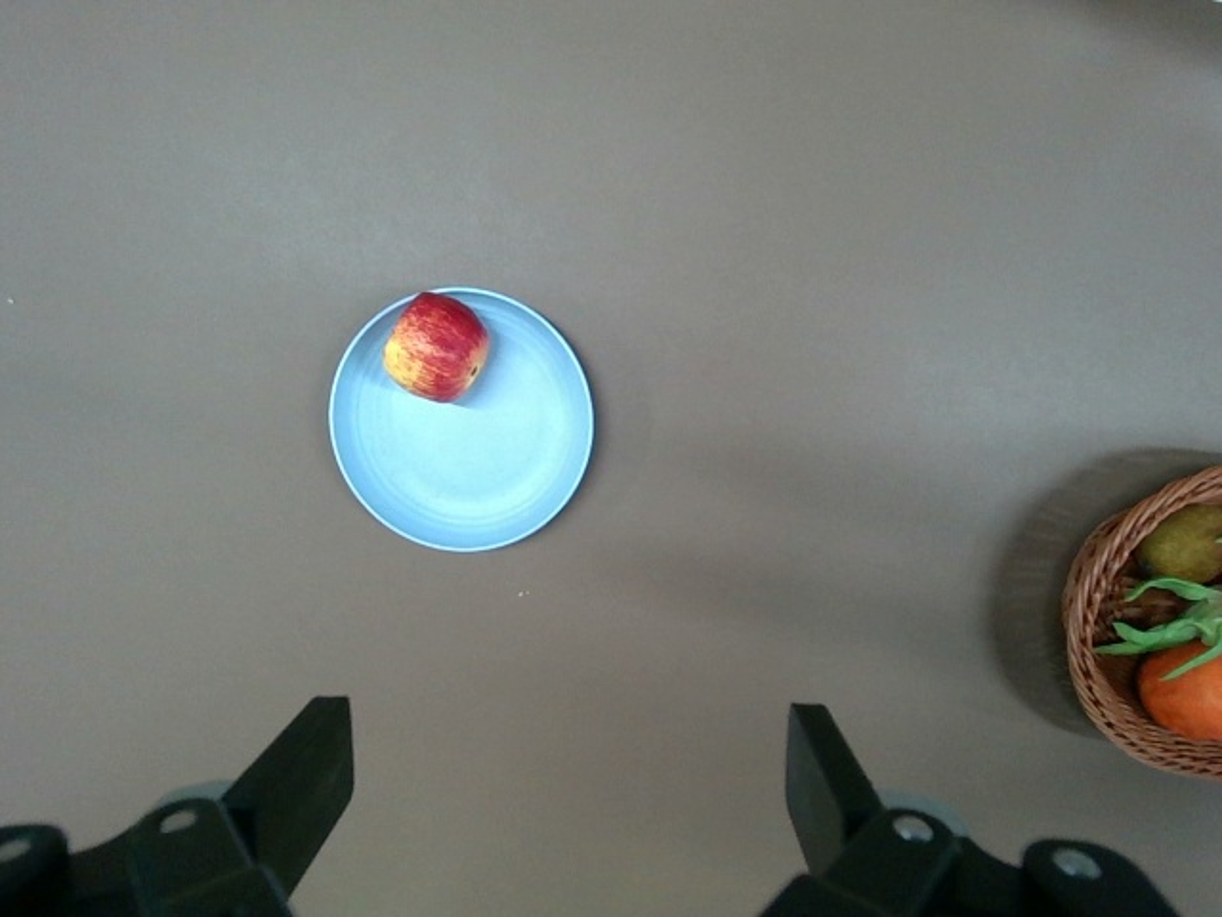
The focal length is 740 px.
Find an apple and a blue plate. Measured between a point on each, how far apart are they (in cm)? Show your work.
Apple: pixel (434, 354), depth ≈ 50.4 cm
Blue plate: pixel (472, 472), depth ≈ 58.4 cm
Difference across the image ≈ 8.2 cm
Depth difference = 58.4 − 50.4 = 8.0 cm
Distance = √(difference across the image² + depth difference²) = √(8.2² + 8.0²) = 11.5 cm
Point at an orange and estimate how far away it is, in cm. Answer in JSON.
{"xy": [1186, 705], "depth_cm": 54.1}
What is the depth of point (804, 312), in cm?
57.1
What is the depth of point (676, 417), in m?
0.584
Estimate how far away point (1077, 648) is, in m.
0.541
